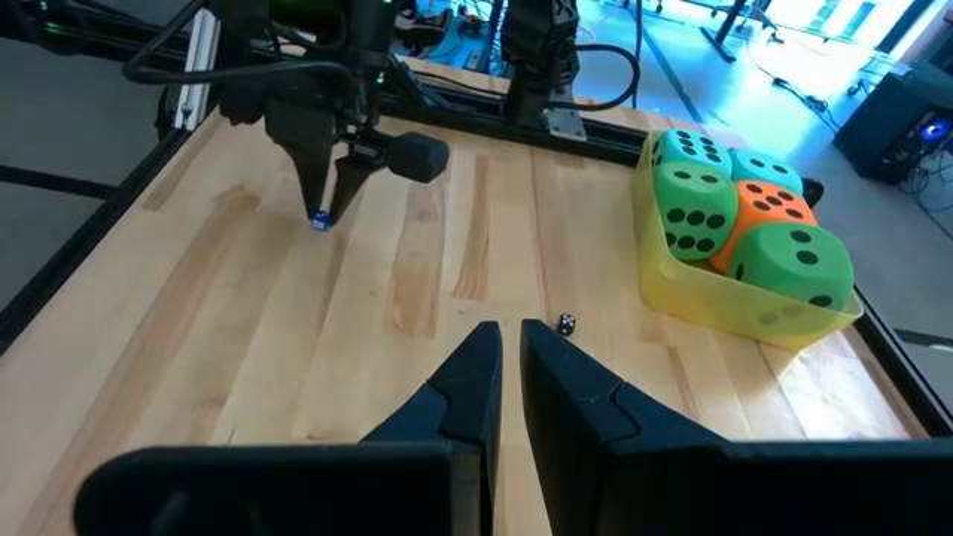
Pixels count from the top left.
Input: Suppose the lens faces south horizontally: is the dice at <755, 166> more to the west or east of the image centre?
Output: west
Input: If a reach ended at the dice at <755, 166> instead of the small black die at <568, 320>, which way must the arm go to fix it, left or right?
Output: left
